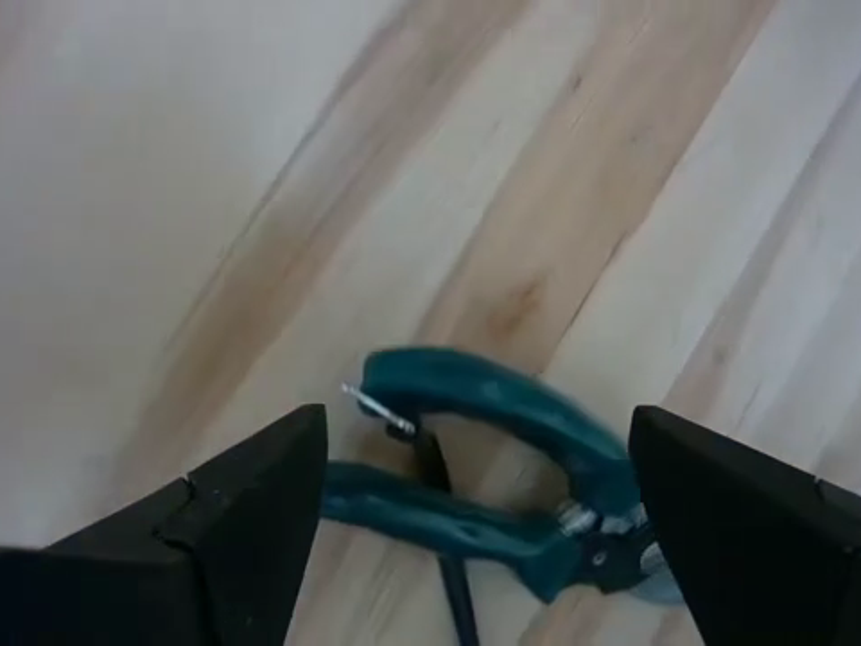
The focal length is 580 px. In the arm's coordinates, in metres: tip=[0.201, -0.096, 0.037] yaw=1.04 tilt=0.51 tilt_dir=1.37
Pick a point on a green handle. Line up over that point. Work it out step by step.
Green handle: at (372, 499)
Going straight down, the gripper lands at: (415, 389)
Error right in the picture ≈ -0.011 m
Error up in the picture ≈ -0.025 m
Picture right, in the arm's axes = (cos(yaw), sin(yaw)) = (cos(1.04), sin(1.04)) = (0.506, 0.862)
Picture up, in the arm's axes = (-sin(yaw), cos(yaw)) = (-0.862, 0.506)
Move = error right × picture right + error up × picture up = -0.011 × (0.506, 0.862) + (-0.025) × (-0.862, 0.506) = (0.016, -0.022) m
Target = tip + move = (0.201, -0.096) + (0.016, -0.022) = (0.217, -0.118) m
Distance to move = √(0.016² + (-0.022)²) = 0.027 m
Lined up to begin with (within 0.02 m)? 0.027 ≥ 0.02, so no
